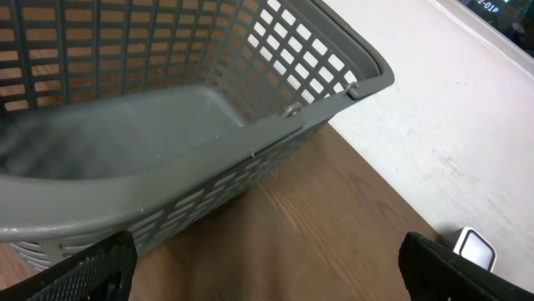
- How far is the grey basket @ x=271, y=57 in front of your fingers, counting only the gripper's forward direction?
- ~15.8 inches
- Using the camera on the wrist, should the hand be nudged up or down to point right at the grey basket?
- up
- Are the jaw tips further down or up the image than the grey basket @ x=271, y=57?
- down
